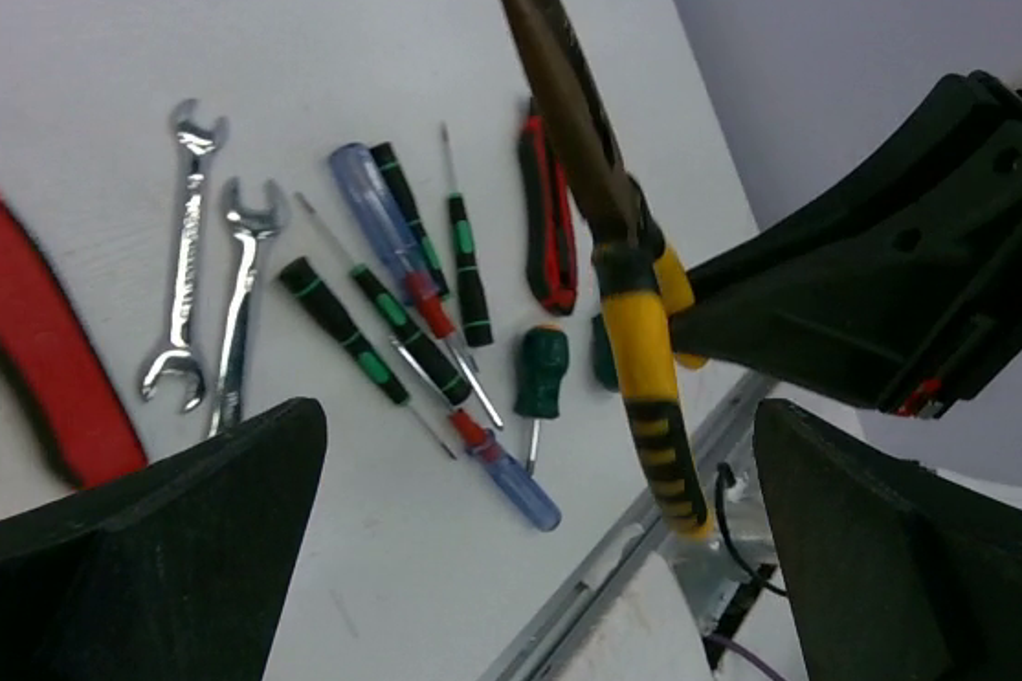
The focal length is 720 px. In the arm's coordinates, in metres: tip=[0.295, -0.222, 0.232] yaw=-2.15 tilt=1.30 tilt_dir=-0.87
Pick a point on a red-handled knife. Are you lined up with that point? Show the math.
Red-handled knife: at (22, 314)
Going straight down, the gripper lands at: (159, 481)
Gap right in the picture ≈ -0.063 m
Gap up in the picture ≈ 0.056 m
Picture right, in the arm's axes = (cos(yaw), sin(yaw)) = (cos(-2.15), sin(-2.15)) = (-0.547, -0.837)
Picture up, in the arm's axes = (-sin(yaw), cos(yaw)) = (0.837, -0.547)
Move = gap right × picture right + gap up × picture up = -0.063 × (-0.547, -0.837) + 0.056 × (0.837, -0.547) = (0.081, 0.022) m
Target = tip + move = (0.295, -0.222) + (0.081, 0.022) = (0.376, -0.200) m
Distance to move = √(0.081² + 0.022²) = 0.084 m
Lined up (within 0.02 m)? 0.084 ≥ 0.02, so no
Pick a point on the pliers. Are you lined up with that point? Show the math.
Pliers: at (643, 279)
Going straight down, the gripper lands at: (159, 481)
Gap right in the picture ≈ 0.025 m
Gap up in the picture ≈ 0.033 m
Picture right, in the arm's axes = (cos(yaw), sin(yaw)) = (cos(-2.15), sin(-2.15)) = (-0.547, -0.837)
Picture up, in the arm's axes = (-sin(yaw), cos(yaw)) = (0.837, -0.547)
Move = gap right × picture right + gap up × picture up = 0.025 × (-0.547, -0.837) + 0.033 × (0.837, -0.547) = (0.014, -0.039) m
Target = tip + move = (0.295, -0.222) + (0.014, -0.039) = (0.309, -0.261) m
Distance to move = √(0.014² + (-0.039)²) = 0.041 m
Lined up (within 0.02 m)? 0.041 ≥ 0.02, so no
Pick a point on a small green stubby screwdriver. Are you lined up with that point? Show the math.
Small green stubby screwdriver: at (542, 366)
Going straight down, the gripper lands at: (159, 481)
Gap right in the picture ≈ 0.204 m
Gap up in the picture ≈ 0.083 m
Picture right, in the arm's axes = (cos(yaw), sin(yaw)) = (cos(-2.15), sin(-2.15)) = (-0.547, -0.837)
Picture up, in the arm's axes = (-sin(yaw), cos(yaw)) = (0.837, -0.547)
Move = gap right × picture right + gap up × picture up = 0.204 × (-0.547, -0.837) + 0.083 × (0.837, -0.547) = (-0.042, -0.216) m
Target = tip + move = (0.295, -0.222) + (-0.042, -0.216) = (0.253, -0.438) m
Distance to move = √((-0.042)² + (-0.216)²) = 0.220 m
Lined up (within 0.02 m)? 0.220 ≥ 0.02, so no
